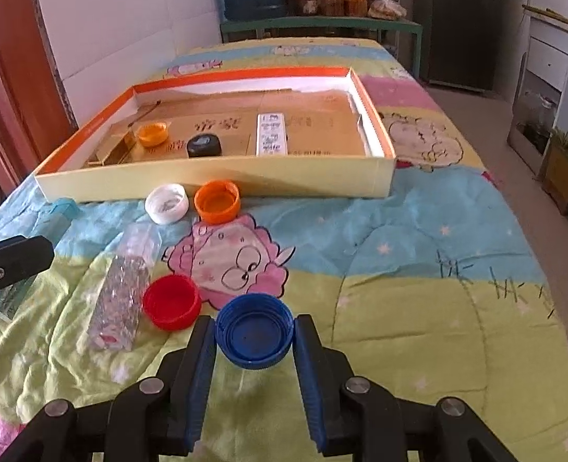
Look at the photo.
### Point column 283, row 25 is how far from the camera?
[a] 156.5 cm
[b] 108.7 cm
[b]

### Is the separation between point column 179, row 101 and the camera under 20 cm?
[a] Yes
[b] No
[b]

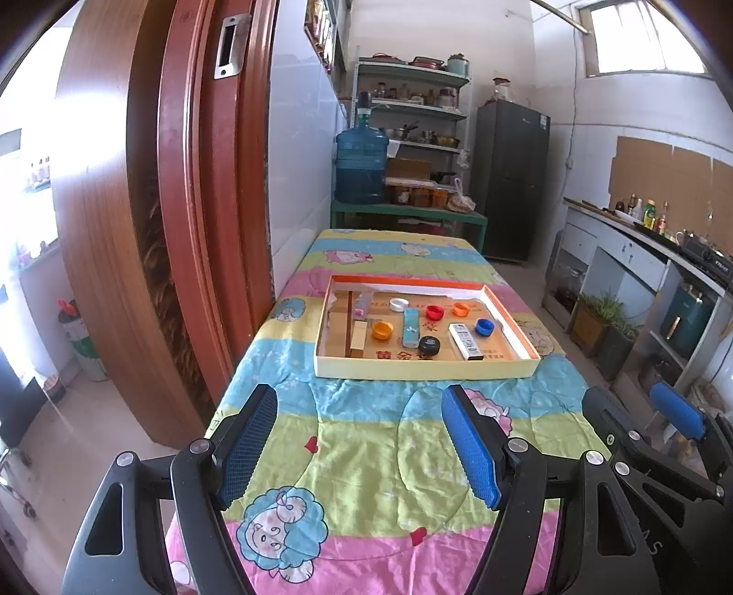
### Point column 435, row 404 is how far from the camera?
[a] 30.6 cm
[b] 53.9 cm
[a]

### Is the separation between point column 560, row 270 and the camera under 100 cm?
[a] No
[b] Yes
[a]

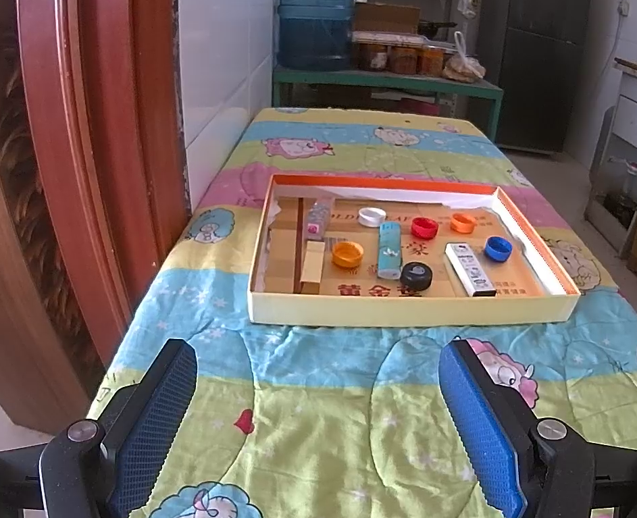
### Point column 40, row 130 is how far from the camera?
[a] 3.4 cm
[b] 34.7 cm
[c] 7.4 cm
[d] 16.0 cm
[b]

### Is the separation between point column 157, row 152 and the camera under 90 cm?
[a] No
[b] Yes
[b]

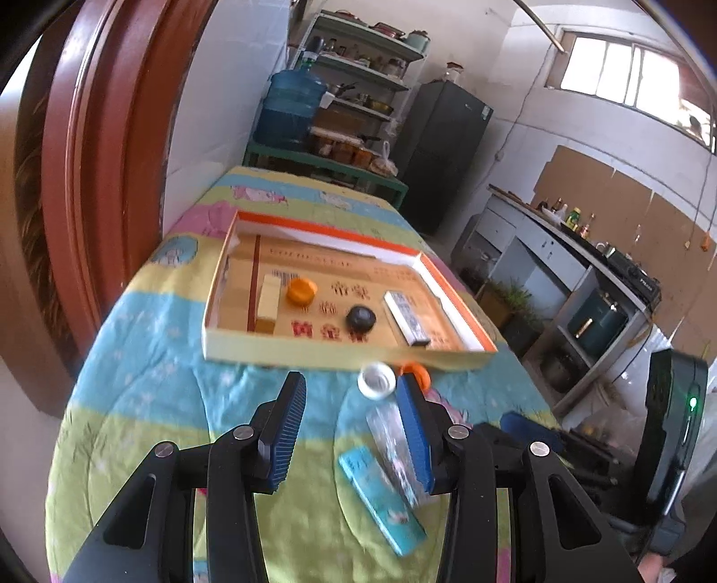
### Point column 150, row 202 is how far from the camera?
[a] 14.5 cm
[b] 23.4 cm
[b]

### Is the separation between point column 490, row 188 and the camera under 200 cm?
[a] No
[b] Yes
[b]

